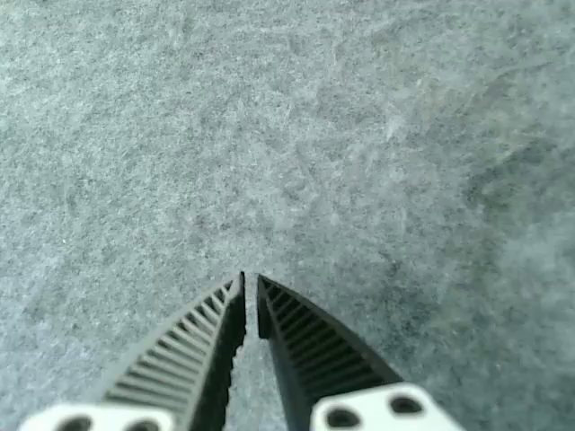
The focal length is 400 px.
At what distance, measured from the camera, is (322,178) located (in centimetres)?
16.3

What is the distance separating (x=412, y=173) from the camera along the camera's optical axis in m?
0.157

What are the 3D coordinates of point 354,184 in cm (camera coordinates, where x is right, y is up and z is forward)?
(2.7, 1.3, 16.0)

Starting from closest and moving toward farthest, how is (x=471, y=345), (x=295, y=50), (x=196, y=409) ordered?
1. (x=196, y=409)
2. (x=471, y=345)
3. (x=295, y=50)

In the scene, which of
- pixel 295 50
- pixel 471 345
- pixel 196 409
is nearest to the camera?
pixel 196 409

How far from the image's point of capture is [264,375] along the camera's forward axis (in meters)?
0.145

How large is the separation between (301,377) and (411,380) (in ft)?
0.214

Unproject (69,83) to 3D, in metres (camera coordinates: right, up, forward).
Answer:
(-0.110, 0.067, 0.206)

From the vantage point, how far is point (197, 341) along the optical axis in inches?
3.80

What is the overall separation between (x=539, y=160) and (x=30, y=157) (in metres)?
0.221

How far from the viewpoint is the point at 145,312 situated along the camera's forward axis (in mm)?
161

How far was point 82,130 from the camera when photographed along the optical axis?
195 millimetres

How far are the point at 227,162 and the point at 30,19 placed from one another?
159 millimetres

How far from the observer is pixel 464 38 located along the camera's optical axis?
171 millimetres

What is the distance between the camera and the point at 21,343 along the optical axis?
0.167 metres

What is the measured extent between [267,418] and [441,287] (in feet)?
0.248

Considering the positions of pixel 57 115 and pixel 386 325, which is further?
pixel 57 115

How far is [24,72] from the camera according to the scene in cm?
21.6

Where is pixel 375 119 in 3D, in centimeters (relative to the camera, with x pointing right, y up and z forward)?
(3.7, 4.0, 16.7)

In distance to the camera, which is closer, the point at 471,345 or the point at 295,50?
the point at 471,345

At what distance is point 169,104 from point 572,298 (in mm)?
178

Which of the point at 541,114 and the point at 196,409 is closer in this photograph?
the point at 196,409

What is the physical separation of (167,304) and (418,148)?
11.6 cm
